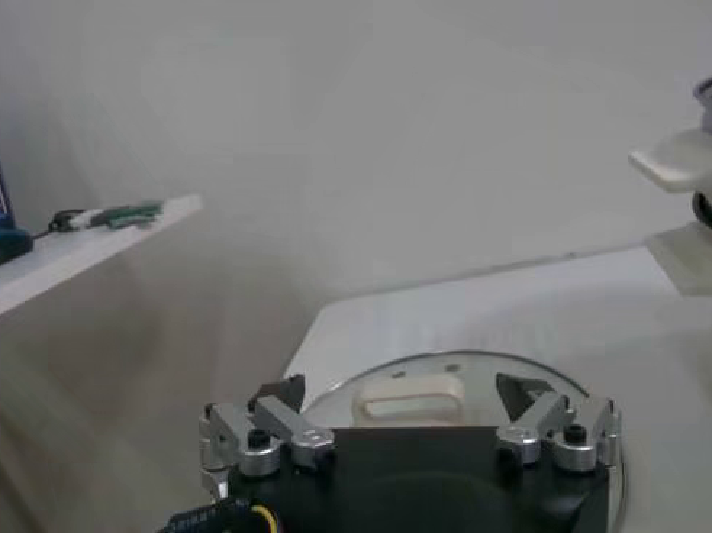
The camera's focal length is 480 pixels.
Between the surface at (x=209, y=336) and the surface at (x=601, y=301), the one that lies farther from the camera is the surface at (x=209, y=336).
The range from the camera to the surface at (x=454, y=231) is 26.0 in.
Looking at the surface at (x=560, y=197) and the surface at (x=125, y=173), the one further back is the surface at (x=125, y=173).
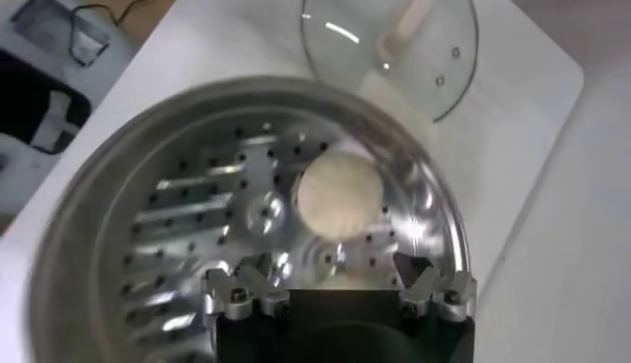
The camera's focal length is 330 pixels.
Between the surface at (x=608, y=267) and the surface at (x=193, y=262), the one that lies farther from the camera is the surface at (x=608, y=267).
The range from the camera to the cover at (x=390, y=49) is 18.2 in.
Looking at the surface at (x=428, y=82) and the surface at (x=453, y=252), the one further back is the surface at (x=428, y=82).
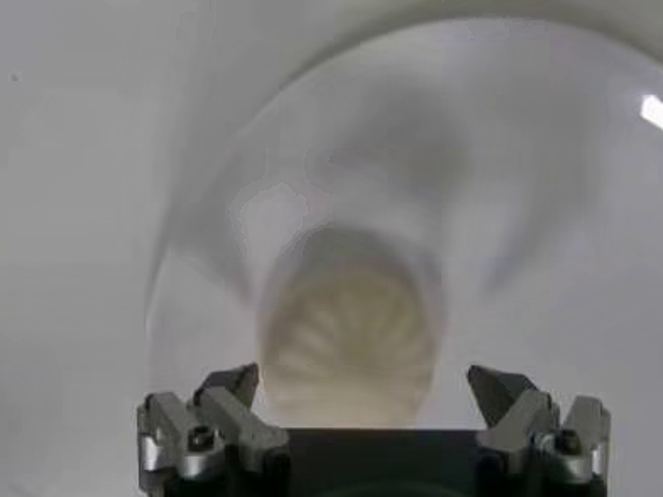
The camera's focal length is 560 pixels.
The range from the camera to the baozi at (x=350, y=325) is 9.7 in.
